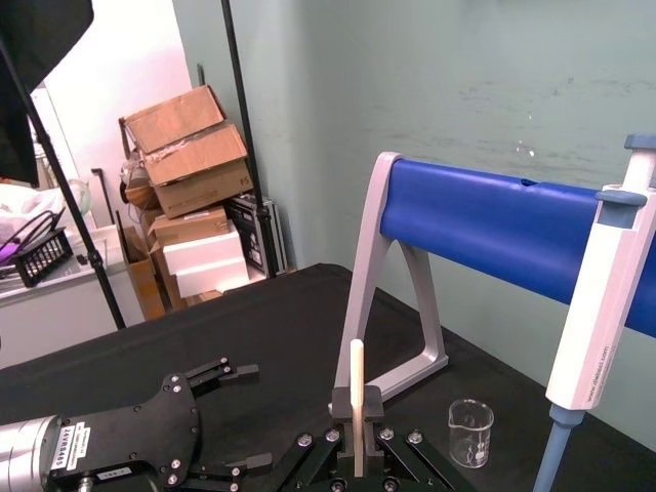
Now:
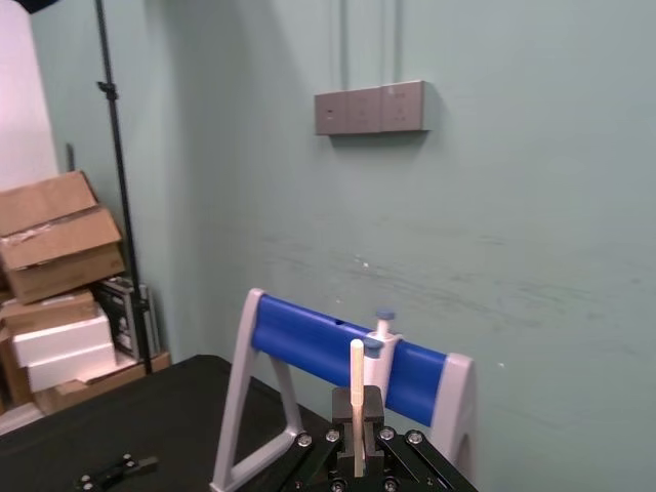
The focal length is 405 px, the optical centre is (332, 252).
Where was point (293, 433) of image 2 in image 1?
[432, 357]
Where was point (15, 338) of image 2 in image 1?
[164, 249]
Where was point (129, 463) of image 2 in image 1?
[226, 369]
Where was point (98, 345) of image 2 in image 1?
[232, 259]
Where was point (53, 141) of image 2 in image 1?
[186, 63]
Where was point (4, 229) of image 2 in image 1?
[147, 146]
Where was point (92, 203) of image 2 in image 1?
[219, 118]
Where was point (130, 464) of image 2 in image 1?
[226, 370]
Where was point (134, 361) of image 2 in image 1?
[265, 276]
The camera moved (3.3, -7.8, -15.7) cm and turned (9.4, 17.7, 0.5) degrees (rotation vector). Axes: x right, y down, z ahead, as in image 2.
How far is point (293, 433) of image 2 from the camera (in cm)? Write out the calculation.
Same point in image 1: (432, 357)
Lens distortion: small
With the camera's turn undone = (432, 357) rotated by (-9.4, -17.7, -0.5) degrees = (308, 428)
Disparity in x = 308 − 293 = 15 px
Pixels from centre = 308 − 332 = -24 px
Depth = (focal length × move right − pixels from centre × move ahead) / disparity = (405 × 3.3 − (-24) × (-15.7)) / 15 = (1336.5 − 376.8) / 15 = 959.7 / 15 = 64.0 cm
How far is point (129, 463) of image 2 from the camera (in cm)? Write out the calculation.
Same point in image 1: (226, 369)
Lens distortion: small
With the camera's turn undone = (226, 369) rotated by (-9.4, -17.7, -0.5) degrees = (63, 472)
Disparity in x = 63 − 129 = -66 px
Pixels from centre = 63 − 332 = -269 px
Depth = (focal length × move right − pixels from centre × move ahead) / disparity = (405 × 3.3 − (-269) × (-15.7)) / (-66) = (1336.5 − 4223.3) / (-66) = -2886.8 / (-66) = 43.7 cm
